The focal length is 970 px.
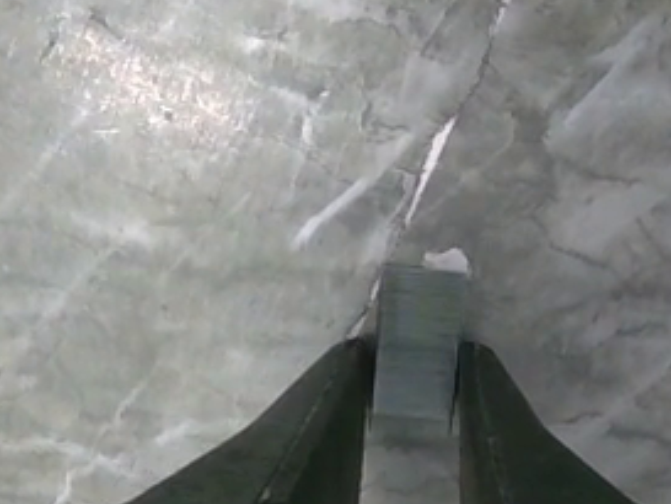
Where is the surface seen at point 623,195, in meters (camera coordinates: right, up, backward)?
(0.042, 0.008, -0.137)

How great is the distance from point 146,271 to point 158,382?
1.9cm

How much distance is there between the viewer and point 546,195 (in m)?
0.14

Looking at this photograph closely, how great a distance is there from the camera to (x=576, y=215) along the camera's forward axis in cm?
13.9

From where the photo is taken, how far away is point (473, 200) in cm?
14.0

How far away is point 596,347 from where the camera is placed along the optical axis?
14.6 centimetres

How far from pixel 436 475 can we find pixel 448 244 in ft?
0.13

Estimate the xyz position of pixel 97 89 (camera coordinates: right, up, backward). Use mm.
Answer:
(-33, 23, -140)

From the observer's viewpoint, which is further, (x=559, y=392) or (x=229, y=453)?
(x=559, y=392)

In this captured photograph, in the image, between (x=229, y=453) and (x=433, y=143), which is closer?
(x=229, y=453)

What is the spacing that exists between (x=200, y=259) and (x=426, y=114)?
4.1 cm

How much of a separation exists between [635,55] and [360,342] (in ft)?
0.19

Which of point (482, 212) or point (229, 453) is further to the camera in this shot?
point (482, 212)

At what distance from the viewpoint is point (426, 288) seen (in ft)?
0.47

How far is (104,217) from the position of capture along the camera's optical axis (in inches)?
5.79

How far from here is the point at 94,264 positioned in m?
0.15

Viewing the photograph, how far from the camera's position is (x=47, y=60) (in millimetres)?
139

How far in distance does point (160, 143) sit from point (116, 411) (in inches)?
1.81

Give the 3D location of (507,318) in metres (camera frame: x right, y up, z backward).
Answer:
(0.026, -0.010, -0.146)

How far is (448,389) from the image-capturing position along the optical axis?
0.15m

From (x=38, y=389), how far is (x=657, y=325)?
0.321 ft
